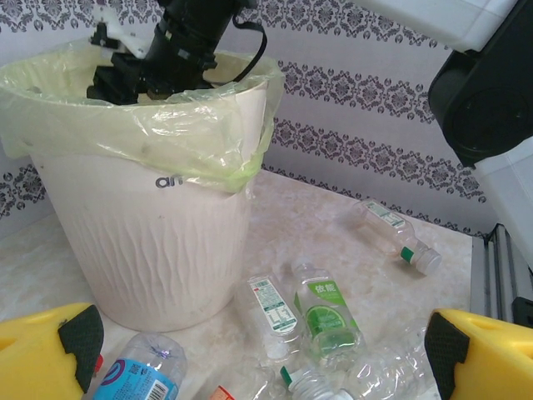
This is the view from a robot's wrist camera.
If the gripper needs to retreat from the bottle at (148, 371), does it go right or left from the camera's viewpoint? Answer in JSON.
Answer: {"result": "right"}
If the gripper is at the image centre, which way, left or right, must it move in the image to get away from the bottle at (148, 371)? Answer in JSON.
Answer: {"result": "right"}
